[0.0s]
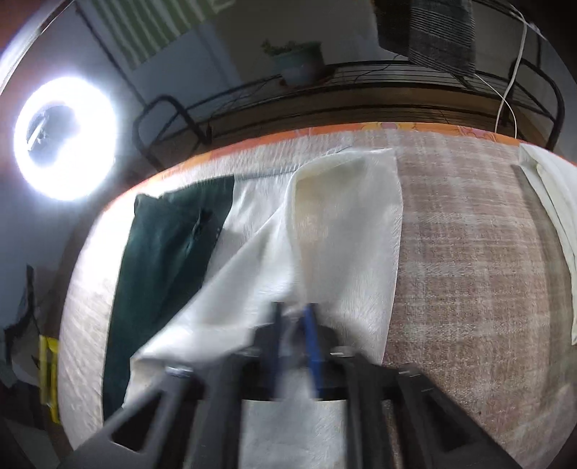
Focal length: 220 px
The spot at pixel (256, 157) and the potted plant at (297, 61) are 45 centimeters apart.
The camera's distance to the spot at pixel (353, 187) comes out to 15 centimeters.
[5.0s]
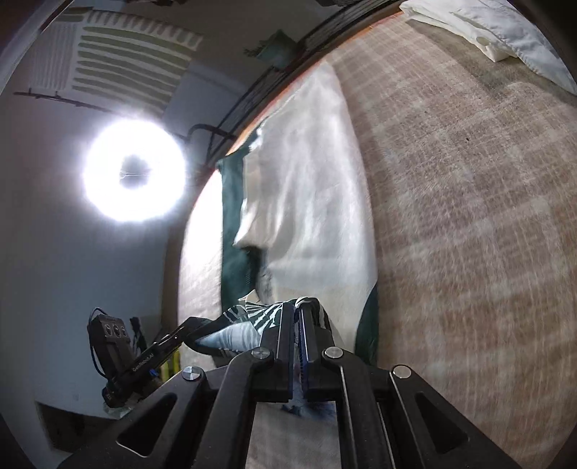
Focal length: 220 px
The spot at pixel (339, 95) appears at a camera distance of 21 centimeters.
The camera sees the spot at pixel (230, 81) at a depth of 108 centimeters.
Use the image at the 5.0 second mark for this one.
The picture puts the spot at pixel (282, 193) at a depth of 26 centimeters.
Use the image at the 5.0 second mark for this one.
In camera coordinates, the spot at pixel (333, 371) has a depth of 7 centimeters.
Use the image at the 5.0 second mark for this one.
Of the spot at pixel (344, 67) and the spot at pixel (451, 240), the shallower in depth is the spot at pixel (451, 240).
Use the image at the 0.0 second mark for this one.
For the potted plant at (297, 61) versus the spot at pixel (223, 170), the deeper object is the potted plant at (297, 61).
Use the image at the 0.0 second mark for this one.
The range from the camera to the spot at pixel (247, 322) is 13 centimeters.
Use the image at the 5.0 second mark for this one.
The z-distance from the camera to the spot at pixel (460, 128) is 11 centimeters.
